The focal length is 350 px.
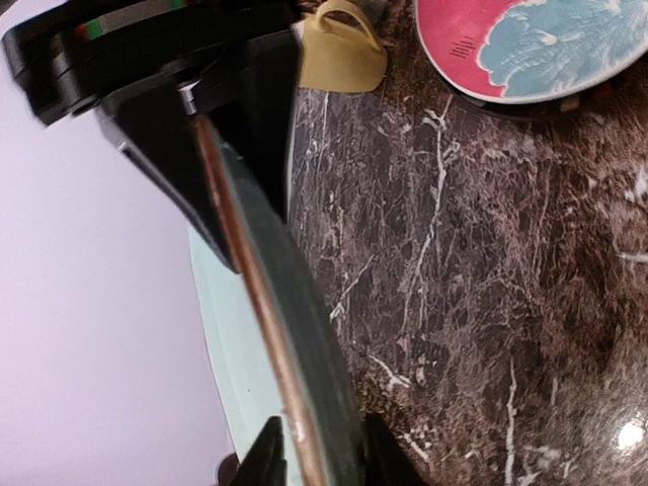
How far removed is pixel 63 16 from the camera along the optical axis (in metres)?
0.06

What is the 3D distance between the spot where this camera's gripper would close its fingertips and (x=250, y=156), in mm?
87

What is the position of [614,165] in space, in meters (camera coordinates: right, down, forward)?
(0.158, -0.041, 0.133)

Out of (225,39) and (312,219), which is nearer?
(225,39)

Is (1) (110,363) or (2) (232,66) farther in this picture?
(1) (110,363)

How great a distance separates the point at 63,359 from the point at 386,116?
655 mm

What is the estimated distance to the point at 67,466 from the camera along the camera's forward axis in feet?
1.61

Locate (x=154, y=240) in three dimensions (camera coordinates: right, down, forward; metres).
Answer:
(-0.277, -0.006, 0.554)

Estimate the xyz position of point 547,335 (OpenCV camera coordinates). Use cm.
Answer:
(13.8, 5.5, 17.1)

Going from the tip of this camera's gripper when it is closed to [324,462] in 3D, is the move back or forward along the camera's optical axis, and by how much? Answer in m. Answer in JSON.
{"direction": "back", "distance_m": 0.026}

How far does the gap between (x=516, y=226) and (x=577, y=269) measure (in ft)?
0.17

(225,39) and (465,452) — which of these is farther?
(465,452)

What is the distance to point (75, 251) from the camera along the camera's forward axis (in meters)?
0.50

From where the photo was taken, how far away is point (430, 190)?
10.90 inches

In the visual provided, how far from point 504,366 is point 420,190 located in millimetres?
161

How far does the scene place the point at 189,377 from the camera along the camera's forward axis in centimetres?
59.4

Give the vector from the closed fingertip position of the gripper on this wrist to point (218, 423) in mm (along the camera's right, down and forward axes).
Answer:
(-199, 309, 528)

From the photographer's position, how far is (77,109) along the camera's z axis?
0.243ft

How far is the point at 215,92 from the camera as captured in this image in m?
0.10

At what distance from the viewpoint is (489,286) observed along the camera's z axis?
0.22 meters

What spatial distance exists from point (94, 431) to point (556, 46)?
0.84 metres

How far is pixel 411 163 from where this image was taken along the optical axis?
0.30m

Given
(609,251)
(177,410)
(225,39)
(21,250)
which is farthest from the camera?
(177,410)

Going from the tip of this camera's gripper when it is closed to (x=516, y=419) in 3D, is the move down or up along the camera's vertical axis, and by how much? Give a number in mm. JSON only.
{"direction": "down", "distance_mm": 61}

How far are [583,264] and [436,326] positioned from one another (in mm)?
134

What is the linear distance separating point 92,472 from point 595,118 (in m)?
0.91

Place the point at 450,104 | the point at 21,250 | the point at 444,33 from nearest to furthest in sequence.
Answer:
1. the point at 444,33
2. the point at 450,104
3. the point at 21,250
